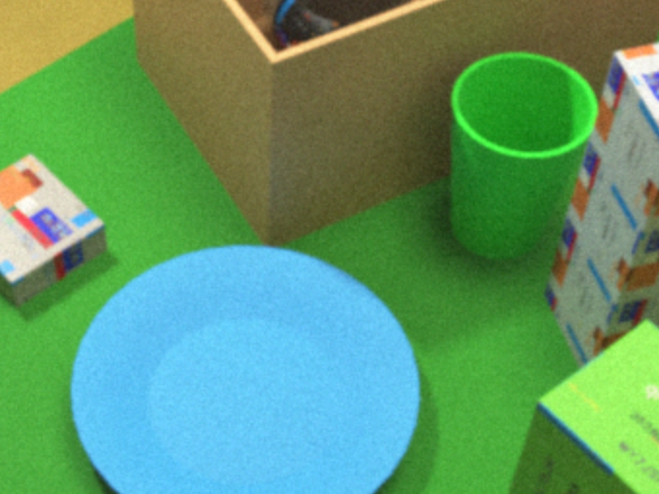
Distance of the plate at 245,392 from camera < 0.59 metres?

No.

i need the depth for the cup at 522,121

0.917 metres.

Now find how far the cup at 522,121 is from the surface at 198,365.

0.261 metres.

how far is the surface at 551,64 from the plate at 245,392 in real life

0.275 metres.

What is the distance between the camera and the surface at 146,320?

0.867 metres.

